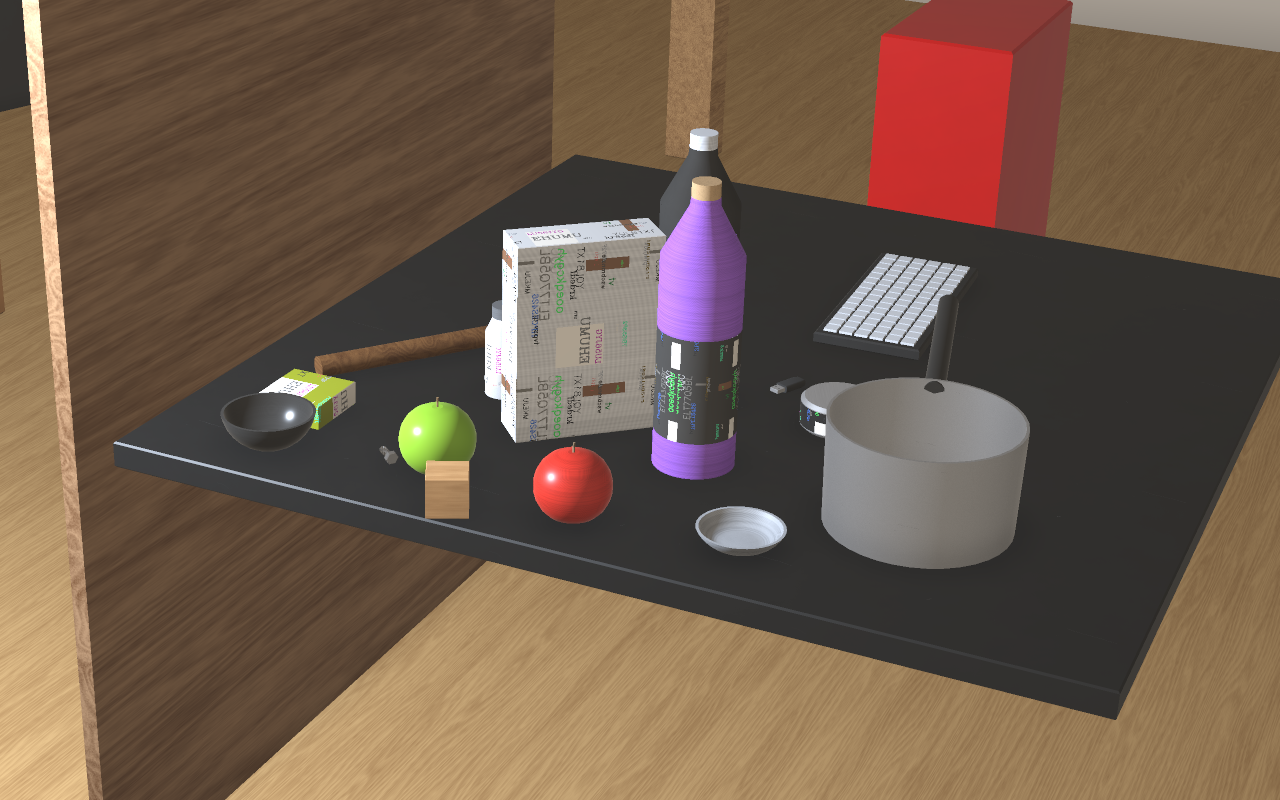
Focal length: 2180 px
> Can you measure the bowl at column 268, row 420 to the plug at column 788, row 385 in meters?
~0.58 m
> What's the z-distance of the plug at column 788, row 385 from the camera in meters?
~2.47 m
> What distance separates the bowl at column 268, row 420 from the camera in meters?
~2.34 m
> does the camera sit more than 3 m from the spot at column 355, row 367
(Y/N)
N
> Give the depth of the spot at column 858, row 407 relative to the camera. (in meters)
~2.23 m
